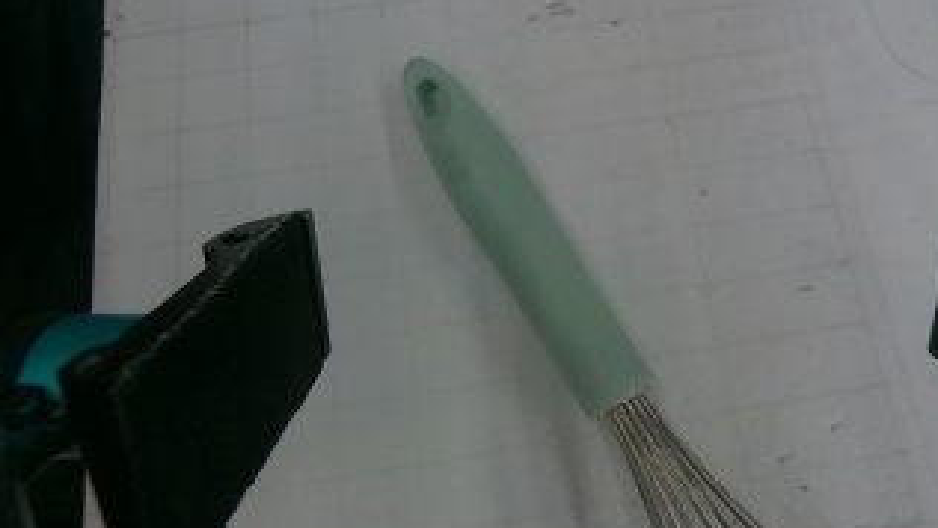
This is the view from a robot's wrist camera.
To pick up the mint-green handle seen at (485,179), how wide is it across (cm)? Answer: 2.2 centimetres.
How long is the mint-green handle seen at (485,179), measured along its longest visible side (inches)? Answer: 4.8 inches.
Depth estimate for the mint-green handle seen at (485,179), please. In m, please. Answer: 0.189 metres.
